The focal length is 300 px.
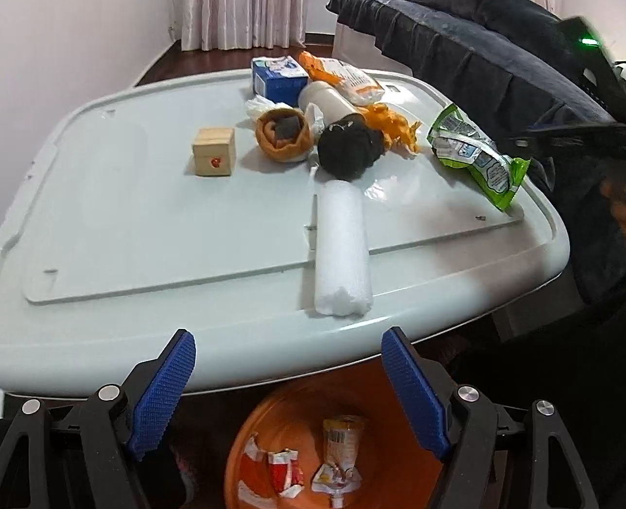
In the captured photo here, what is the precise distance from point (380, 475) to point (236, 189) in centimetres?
45.3

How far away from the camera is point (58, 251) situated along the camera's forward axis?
18.8cm

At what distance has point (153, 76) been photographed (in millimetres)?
1169

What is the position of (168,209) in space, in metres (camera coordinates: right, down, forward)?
(-0.121, -0.038, 0.229)

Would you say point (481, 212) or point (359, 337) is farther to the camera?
point (481, 212)

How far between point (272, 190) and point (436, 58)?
552 millimetres

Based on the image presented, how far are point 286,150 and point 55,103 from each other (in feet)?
2.451

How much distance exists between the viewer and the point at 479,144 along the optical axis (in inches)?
10.71

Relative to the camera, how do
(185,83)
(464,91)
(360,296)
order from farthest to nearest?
1. (464,91)
2. (185,83)
3. (360,296)

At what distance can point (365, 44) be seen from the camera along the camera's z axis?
93.9 cm

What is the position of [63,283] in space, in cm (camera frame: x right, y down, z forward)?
(-19.2, 2.2, 17.1)

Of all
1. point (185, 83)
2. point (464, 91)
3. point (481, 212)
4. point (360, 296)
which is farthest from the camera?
point (464, 91)

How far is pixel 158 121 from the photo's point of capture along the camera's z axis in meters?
0.318

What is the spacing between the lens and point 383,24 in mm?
674

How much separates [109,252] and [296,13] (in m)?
2.013

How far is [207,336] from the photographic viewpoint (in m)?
0.167

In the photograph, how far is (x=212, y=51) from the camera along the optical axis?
156.5cm

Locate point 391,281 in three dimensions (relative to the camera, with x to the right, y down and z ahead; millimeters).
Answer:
(56, 19, 210)

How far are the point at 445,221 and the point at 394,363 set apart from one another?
19.2 centimetres

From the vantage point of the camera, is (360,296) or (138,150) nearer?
(360,296)

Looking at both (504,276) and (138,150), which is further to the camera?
(138,150)

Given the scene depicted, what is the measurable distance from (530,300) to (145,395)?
53.4cm

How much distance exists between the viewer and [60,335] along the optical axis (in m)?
0.149
